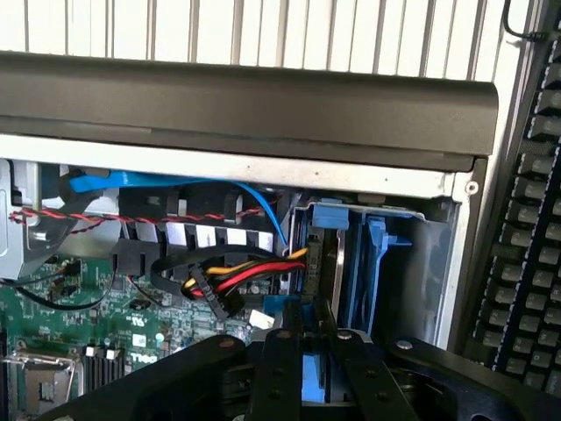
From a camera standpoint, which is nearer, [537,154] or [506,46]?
[537,154]

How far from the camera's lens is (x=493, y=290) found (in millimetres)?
281

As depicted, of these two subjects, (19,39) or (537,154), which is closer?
(537,154)

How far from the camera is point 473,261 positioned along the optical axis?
307 millimetres

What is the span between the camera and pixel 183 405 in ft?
0.28

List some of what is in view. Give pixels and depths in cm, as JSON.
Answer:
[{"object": "disk", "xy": [326, 220], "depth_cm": 15.5}, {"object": "keyboard", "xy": [526, 264], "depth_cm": 27.7}]

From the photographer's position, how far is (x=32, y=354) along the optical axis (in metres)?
0.34

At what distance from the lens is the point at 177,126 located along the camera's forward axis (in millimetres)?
143

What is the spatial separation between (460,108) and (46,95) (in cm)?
17.3

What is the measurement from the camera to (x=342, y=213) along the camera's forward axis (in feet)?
0.51

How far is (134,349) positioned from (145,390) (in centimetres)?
29.6

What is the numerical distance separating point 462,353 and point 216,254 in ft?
0.79

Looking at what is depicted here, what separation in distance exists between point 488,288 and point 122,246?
0.29 meters

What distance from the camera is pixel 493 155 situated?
297mm

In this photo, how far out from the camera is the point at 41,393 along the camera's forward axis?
13.81 inches

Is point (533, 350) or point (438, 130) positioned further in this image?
point (533, 350)

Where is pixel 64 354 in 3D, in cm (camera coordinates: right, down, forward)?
(-21.7, 14.2, 34.4)

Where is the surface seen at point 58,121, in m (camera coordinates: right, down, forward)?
(-0.098, -0.041, 0.150)
